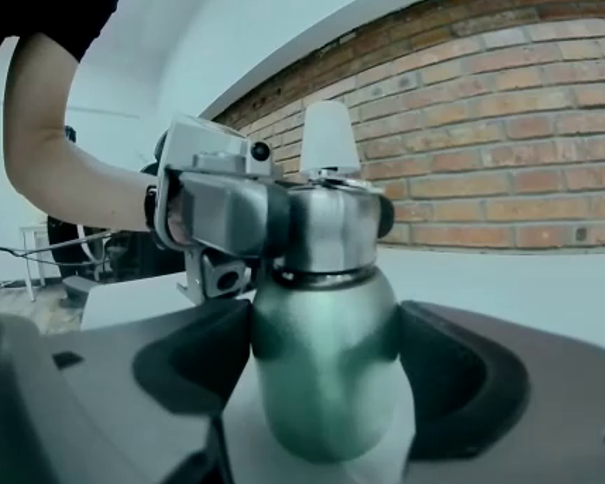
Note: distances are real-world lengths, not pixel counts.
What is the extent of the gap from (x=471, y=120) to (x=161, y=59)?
3.085 m

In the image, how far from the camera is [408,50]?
39.4 cm

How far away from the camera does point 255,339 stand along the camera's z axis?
88 mm

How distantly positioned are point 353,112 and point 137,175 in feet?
1.969

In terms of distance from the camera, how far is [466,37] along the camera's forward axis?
0.282 meters

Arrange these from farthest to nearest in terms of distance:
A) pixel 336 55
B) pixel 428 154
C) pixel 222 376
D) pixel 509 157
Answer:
pixel 336 55
pixel 428 154
pixel 509 157
pixel 222 376

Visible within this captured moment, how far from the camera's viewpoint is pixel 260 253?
0.233 feet

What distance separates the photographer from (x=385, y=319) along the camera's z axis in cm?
7.8

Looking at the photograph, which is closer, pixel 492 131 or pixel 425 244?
pixel 492 131

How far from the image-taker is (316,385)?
0.074 metres

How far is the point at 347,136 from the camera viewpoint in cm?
46.1

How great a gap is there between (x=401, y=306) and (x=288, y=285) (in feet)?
0.156

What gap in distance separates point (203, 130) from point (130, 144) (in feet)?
9.834

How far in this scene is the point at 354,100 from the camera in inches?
21.57

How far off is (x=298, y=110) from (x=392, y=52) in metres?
0.405

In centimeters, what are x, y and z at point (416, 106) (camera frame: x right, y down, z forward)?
(29.2, -33.9, 42.7)

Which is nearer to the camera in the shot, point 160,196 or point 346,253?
point 346,253

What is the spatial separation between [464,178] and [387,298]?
484mm

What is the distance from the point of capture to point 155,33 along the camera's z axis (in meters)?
1.414

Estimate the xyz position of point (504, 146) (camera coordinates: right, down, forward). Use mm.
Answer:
(435, -188, 312)

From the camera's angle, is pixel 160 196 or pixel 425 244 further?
pixel 425 244

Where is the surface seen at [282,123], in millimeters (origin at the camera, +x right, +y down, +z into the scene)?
(-89, -484, 791)

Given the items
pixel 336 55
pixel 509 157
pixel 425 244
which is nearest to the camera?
pixel 509 157
